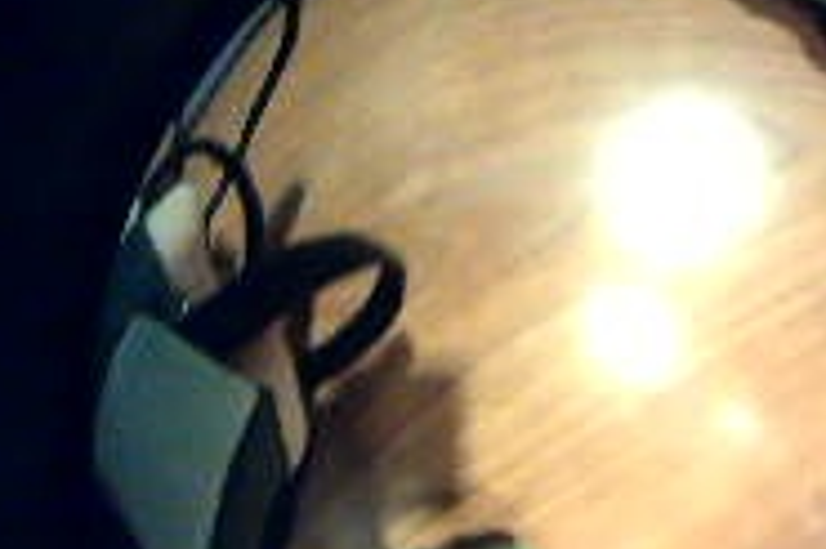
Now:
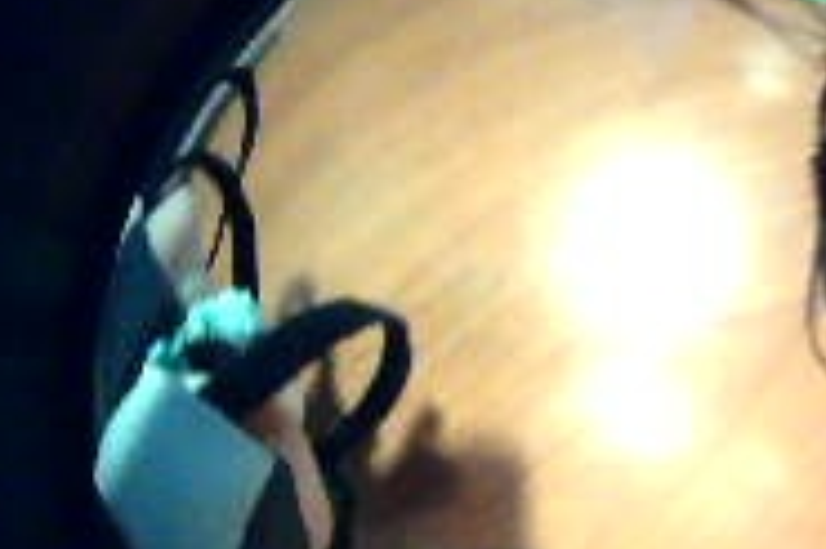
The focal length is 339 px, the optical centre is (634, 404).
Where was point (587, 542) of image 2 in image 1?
out of view
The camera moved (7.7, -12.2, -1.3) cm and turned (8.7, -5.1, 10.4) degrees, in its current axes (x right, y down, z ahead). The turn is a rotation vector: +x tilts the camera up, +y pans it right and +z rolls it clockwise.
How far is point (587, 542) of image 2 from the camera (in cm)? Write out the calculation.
Match in image 1: out of view, so can't triangulate
Depth by eye ≈ 10.3 cm
